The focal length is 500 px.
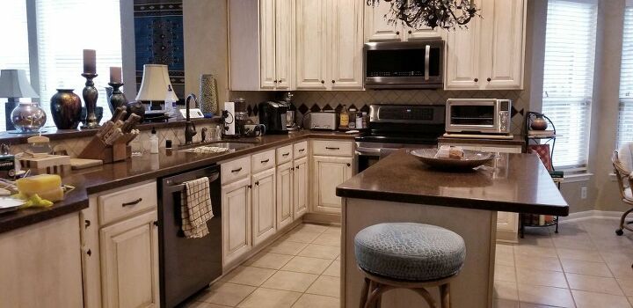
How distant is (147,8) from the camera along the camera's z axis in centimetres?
522

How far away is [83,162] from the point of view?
2732mm

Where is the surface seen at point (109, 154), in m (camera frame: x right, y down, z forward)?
(-1.19, 0.00, 2.90)

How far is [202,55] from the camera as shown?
15.5ft

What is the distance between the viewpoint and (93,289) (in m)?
2.23

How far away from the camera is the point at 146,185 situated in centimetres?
259

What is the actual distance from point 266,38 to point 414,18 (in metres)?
2.27

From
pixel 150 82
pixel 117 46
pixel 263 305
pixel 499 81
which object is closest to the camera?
pixel 263 305

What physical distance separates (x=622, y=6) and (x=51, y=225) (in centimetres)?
528

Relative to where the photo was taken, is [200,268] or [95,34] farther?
[95,34]

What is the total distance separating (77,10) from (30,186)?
4.77m

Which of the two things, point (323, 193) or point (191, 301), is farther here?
point (323, 193)

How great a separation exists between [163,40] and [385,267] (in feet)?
13.3

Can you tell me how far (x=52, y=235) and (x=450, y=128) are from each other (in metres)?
3.47

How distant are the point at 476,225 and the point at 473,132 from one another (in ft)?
8.21

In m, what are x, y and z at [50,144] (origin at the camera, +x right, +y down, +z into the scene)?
(-1.45, -0.05, 2.74)

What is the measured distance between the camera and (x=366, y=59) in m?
4.79

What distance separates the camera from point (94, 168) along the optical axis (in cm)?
272

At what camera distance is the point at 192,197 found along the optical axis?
2.86 m

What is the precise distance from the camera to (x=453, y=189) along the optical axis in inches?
86.2

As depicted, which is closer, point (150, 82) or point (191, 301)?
point (191, 301)

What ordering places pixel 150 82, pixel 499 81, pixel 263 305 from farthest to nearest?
pixel 499 81 → pixel 150 82 → pixel 263 305

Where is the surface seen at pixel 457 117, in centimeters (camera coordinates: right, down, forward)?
(126, -33, 450)
